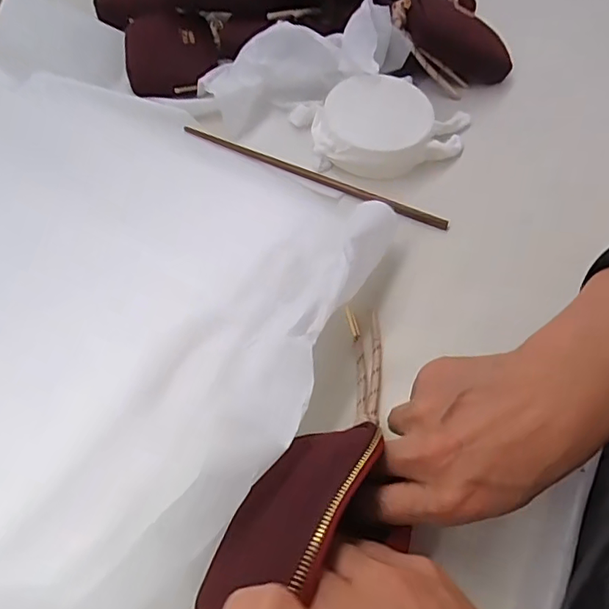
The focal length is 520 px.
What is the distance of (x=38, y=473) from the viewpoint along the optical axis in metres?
0.32

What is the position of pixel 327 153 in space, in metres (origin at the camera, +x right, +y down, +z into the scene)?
(0.020, -0.127, 0.444)

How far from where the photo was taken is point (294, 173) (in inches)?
17.77

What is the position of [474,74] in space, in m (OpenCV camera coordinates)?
(0.167, -0.225, 0.503)

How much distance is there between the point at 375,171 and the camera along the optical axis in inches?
17.59

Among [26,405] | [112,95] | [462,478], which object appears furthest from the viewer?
[112,95]

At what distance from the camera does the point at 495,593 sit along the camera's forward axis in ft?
0.94

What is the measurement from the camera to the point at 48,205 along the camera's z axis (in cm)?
43.1

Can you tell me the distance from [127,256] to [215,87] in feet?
0.61

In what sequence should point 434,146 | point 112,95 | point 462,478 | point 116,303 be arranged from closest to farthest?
point 462,478 → point 116,303 → point 434,146 → point 112,95

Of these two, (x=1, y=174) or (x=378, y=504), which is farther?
(x=1, y=174)

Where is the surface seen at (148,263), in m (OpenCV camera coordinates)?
(-0.115, -0.030, 0.400)

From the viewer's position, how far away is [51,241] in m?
0.42

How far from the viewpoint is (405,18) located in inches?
19.33

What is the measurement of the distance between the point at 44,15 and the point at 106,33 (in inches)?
2.20

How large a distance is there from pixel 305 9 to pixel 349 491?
506mm

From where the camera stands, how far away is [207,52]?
52.4 cm

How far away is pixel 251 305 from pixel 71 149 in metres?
0.22

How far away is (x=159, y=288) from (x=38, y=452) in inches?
5.11

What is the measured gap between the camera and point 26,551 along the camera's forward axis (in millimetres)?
284

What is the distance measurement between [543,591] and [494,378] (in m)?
0.13

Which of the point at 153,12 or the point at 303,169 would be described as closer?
the point at 303,169

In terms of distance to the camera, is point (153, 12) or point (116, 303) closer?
point (116, 303)
